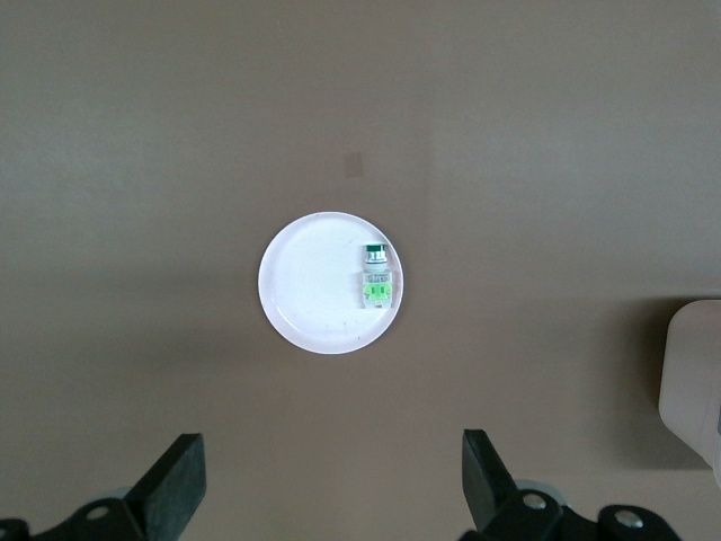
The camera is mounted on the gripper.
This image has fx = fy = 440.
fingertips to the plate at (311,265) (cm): 5.9 to the left, 4.0 up, 40.9 forward
